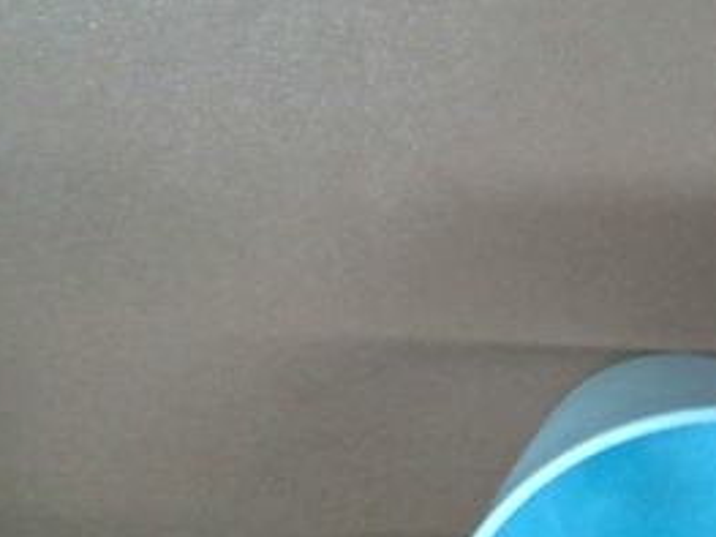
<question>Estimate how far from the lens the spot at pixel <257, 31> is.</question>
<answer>210 millimetres</answer>
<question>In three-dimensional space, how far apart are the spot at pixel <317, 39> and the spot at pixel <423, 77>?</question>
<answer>22 millimetres</answer>
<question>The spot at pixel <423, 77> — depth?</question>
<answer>205 millimetres</answer>
